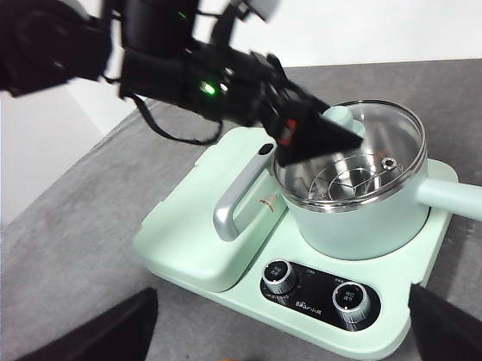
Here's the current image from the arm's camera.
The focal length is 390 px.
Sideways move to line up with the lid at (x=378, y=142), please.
right: 3.9 inches

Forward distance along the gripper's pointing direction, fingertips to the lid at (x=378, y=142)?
11.6 inches

